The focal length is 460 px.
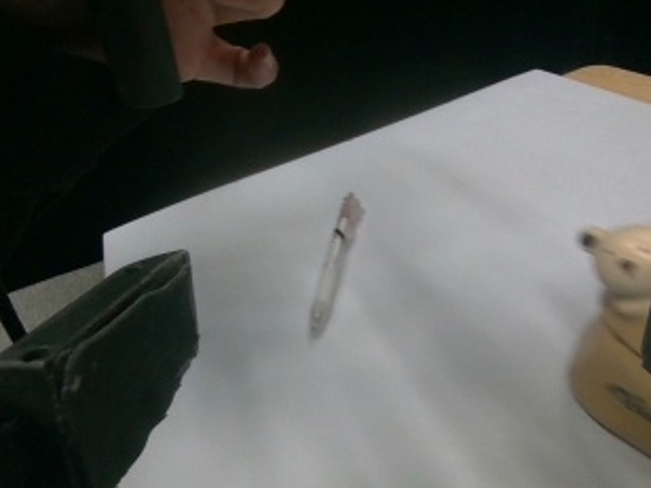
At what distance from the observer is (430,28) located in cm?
112.9

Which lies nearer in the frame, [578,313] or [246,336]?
[578,313]

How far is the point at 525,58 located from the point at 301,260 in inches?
49.35

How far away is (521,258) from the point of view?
0.946ft

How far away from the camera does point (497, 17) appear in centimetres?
118.8

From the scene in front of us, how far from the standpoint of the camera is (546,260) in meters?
0.282

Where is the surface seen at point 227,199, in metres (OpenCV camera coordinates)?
(-0.089, -0.041, 0.437)

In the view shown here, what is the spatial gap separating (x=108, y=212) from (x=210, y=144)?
29.1 cm

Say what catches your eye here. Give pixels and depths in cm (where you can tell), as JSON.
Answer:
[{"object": "cup", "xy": [624, 389], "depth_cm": 16.8}, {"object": "clear pen", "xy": [335, 265]}]

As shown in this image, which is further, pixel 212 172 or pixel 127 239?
pixel 212 172

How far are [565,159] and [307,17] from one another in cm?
81.6

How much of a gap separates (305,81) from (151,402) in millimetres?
1084

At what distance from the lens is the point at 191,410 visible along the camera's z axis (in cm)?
26.0

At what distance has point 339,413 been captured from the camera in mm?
236

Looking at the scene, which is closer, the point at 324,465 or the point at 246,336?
the point at 324,465

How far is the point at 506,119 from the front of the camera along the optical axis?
440mm

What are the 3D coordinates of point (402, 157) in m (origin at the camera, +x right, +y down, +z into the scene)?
(0.073, -0.081, 0.427)

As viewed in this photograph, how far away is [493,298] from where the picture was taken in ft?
0.880
